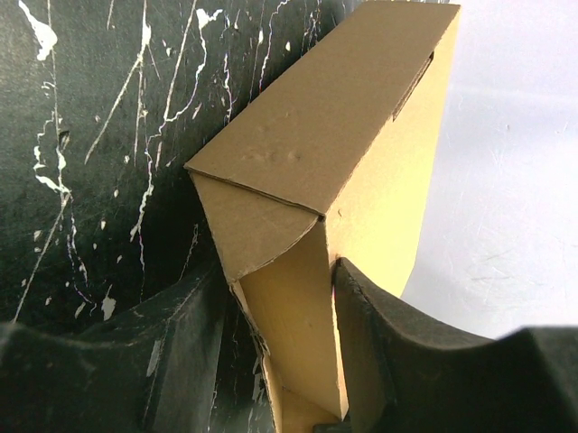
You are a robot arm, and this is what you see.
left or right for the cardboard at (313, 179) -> right
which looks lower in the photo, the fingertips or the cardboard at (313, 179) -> the fingertips
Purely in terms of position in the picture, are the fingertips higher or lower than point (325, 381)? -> higher
